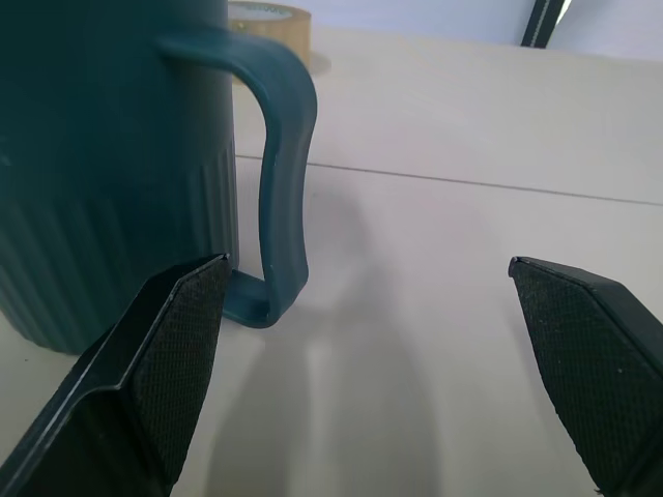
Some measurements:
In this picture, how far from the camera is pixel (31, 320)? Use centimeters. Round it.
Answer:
Depth: 11 cm.
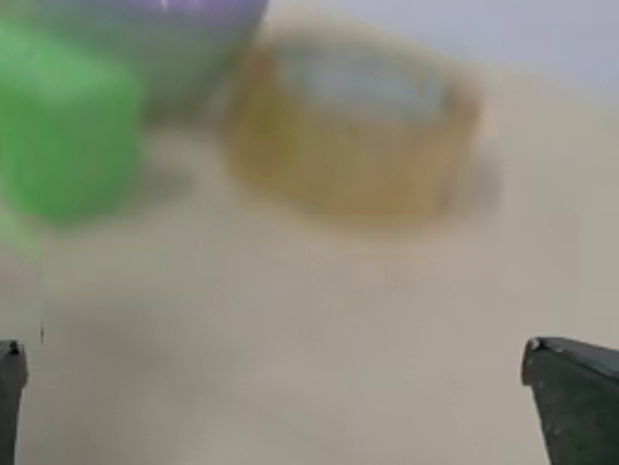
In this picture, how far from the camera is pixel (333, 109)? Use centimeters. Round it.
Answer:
Depth: 42 cm.
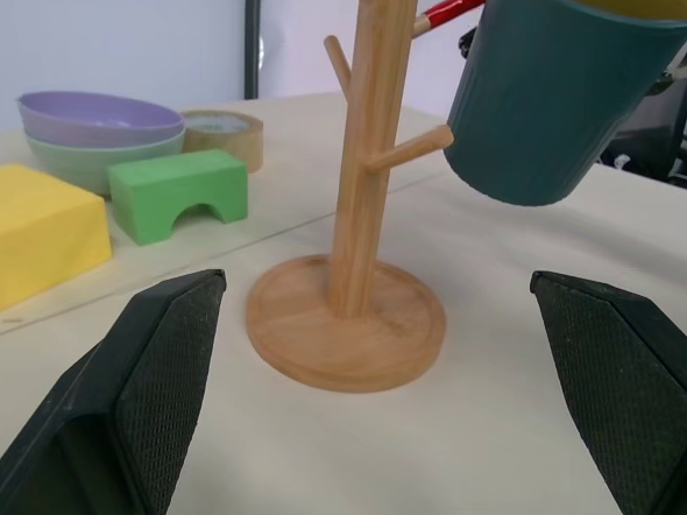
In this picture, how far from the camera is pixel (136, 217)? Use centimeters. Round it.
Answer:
Depth: 34 cm.
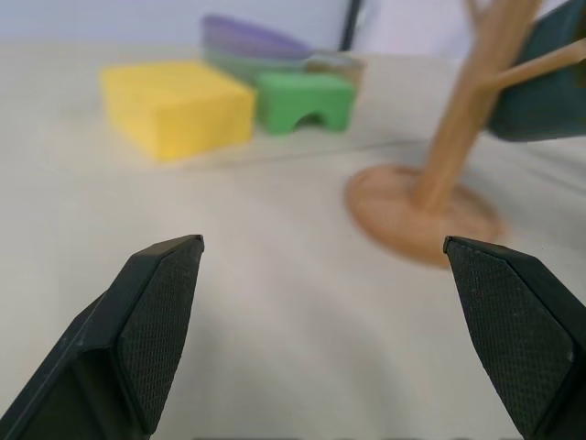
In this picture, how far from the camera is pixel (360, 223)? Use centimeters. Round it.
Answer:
Depth: 27 cm.
